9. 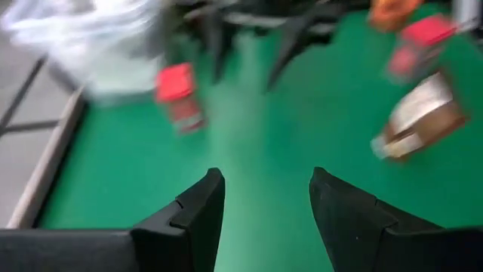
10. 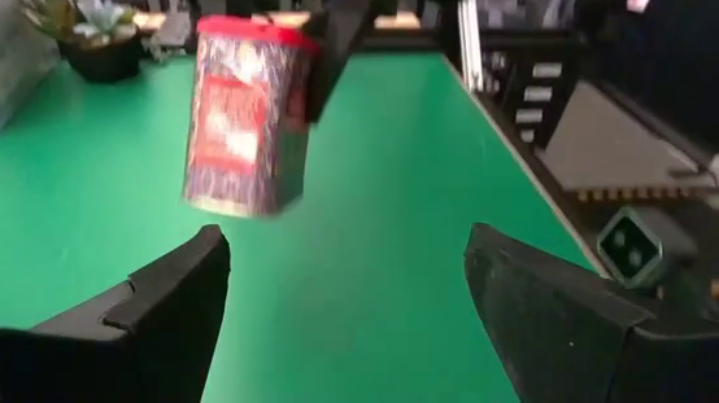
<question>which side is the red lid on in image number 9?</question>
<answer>right</answer>
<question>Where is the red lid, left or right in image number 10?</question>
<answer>left</answer>
